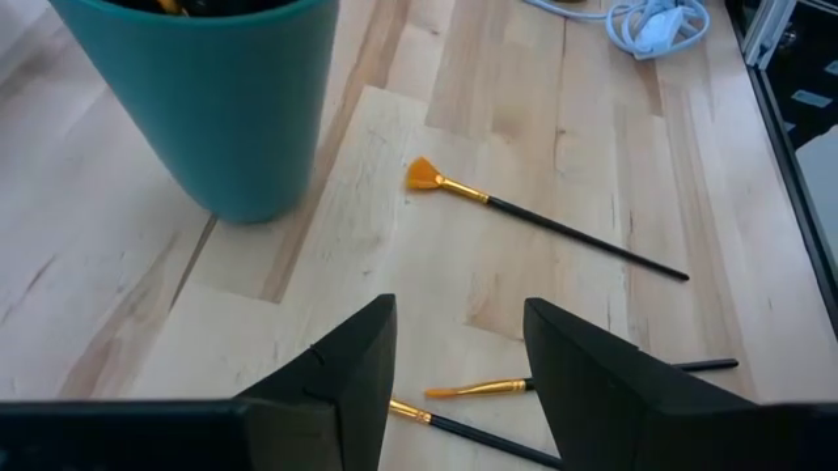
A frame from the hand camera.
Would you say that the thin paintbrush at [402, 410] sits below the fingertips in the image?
yes
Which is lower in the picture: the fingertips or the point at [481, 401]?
the point at [481, 401]
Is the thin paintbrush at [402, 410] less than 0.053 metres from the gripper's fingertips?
no
